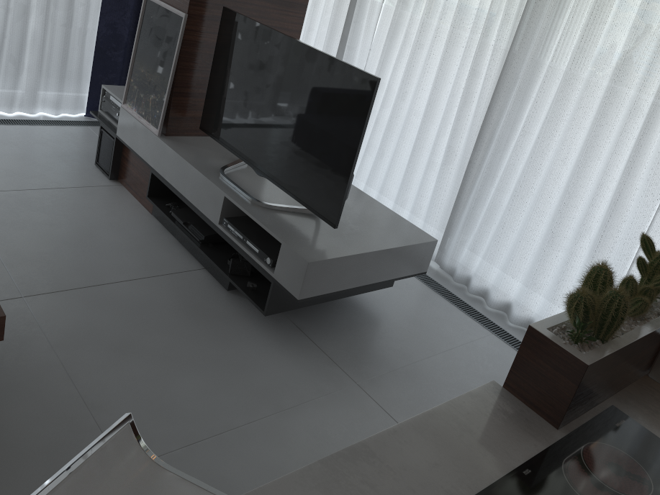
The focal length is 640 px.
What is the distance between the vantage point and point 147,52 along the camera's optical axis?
362 centimetres

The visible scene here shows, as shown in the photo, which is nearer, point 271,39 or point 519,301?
point 271,39

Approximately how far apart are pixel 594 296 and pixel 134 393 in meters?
1.70

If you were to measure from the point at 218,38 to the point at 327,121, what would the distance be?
1003mm

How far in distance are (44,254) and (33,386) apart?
95 cm

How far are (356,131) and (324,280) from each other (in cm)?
67

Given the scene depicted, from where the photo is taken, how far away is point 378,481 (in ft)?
4.45

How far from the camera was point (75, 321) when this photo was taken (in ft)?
9.08

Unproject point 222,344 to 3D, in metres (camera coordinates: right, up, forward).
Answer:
(-0.48, -0.43, 2.89)

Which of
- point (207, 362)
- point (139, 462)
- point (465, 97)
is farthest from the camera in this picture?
point (465, 97)

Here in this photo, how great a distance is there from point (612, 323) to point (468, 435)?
0.49m

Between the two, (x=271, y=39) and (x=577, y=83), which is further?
(x=577, y=83)

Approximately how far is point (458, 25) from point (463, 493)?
3.09m

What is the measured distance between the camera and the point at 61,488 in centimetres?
124

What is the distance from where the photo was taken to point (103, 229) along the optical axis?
138 inches

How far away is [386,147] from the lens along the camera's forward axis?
437 centimetres

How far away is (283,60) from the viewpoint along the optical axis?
2979mm

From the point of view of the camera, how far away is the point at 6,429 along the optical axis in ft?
7.21

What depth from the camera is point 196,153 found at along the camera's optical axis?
137 inches

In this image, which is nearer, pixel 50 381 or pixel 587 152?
pixel 50 381

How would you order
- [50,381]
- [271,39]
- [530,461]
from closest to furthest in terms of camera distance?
[530,461] < [50,381] < [271,39]

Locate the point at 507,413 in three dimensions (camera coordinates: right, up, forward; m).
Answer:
(0.46, -0.42, 1.68)

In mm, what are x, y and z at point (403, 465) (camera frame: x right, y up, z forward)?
(158, -465, 1417)
